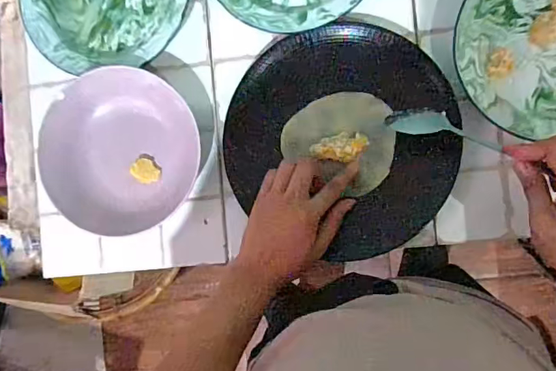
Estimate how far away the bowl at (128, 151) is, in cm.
55.4
